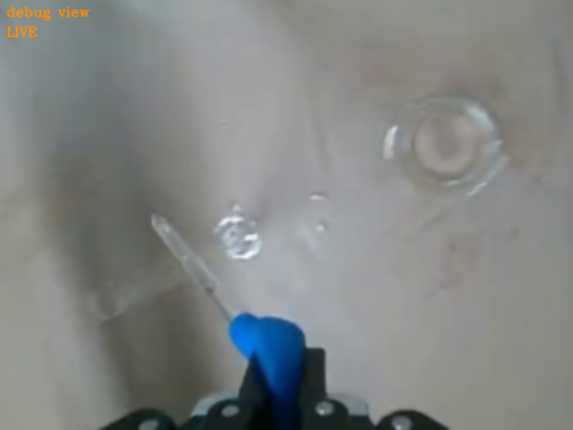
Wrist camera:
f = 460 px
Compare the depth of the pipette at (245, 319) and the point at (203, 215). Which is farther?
the point at (203, 215)
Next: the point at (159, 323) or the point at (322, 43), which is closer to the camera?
the point at (322, 43)
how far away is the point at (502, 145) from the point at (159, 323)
510 millimeters
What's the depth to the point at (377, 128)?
511 millimeters
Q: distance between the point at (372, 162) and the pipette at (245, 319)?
396 millimeters
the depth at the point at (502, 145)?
468 millimeters
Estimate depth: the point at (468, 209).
491 millimeters
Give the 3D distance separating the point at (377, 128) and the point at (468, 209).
135 millimeters
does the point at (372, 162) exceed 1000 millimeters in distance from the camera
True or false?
false
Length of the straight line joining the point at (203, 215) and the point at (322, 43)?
263 millimeters
